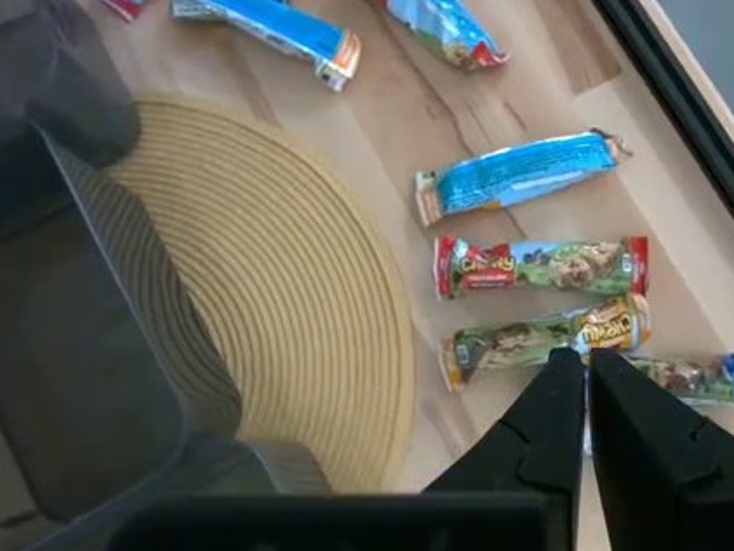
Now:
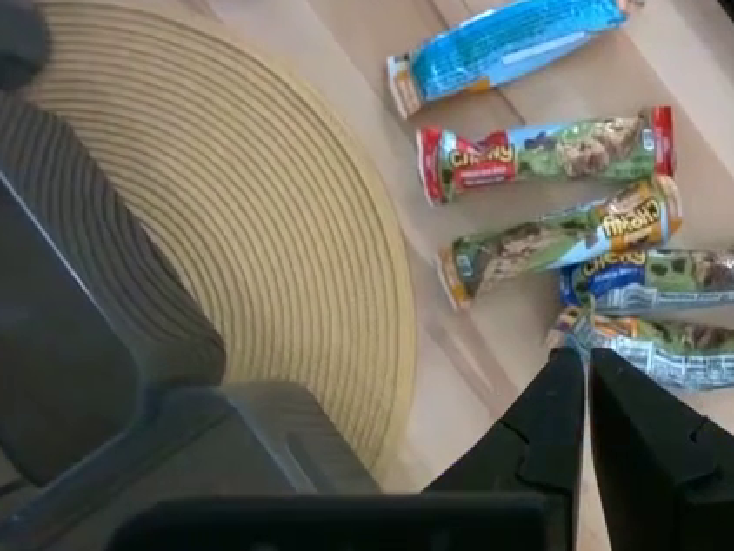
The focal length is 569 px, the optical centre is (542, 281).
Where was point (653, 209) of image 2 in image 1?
[626, 321]
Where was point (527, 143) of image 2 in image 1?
[526, 257]
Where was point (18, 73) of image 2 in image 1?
[108, 155]
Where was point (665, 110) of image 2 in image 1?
[642, 240]
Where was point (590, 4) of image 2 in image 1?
[588, 151]
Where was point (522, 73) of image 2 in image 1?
[528, 198]
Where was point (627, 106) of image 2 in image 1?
[611, 233]
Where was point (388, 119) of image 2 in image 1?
[412, 224]
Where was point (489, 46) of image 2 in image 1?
[503, 175]
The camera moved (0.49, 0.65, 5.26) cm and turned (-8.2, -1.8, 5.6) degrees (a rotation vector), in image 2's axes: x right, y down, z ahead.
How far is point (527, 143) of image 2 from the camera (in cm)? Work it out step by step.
In image 1: (526, 257)
Lens distortion: small
With the camera's turn undone = (526, 257) rotated by (8.2, 1.8, -5.6) degrees = (537, 175)
Parallax in y = 175 − 143 = 32 px
Pixels from centre = 175 − 281 = -106 px
Depth = (focal length × move down − pixels from centre × move ahead) ÷ parallax = (569 × 0.65 − (-106) × 5.26) ÷ 32 = (369.85 − (-557.56)) ÷ 32 = 927.41 ÷ 32 = 29.0 cm
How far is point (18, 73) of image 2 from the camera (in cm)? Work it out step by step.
In image 1: (108, 155)
Lens distortion: small
With the camera's turn undone = (108, 155) rotated by (8.2, 1.8, -5.6) degrees = (106, 114)
Parallax in x = 106 − 18 = 88 px
Pixels from centre = 106 − 542 = -436 px
Depth = (focal length × move right − pixels from centre × move ahead) ÷ parallax = (569 × 0.49 − (-436) × 5.26) ÷ 88 = (278.81 − (-2293.36)) ÷ 88 = 2572.17 ÷ 88 = 29.2 cm
